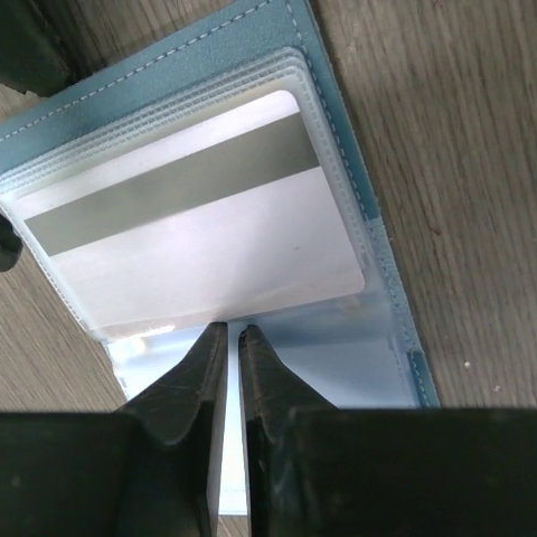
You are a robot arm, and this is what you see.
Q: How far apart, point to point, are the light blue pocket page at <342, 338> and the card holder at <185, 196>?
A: Roughly 5.8 centimetres.
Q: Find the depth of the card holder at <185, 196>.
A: Its depth is about 12.0 centimetres.
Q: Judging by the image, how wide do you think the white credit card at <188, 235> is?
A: Roughly 5.2 centimetres.
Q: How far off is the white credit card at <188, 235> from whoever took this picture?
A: It's roughly 12.6 centimetres from the lens.
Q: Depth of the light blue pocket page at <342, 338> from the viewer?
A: Roughly 13.5 centimetres from the viewpoint.
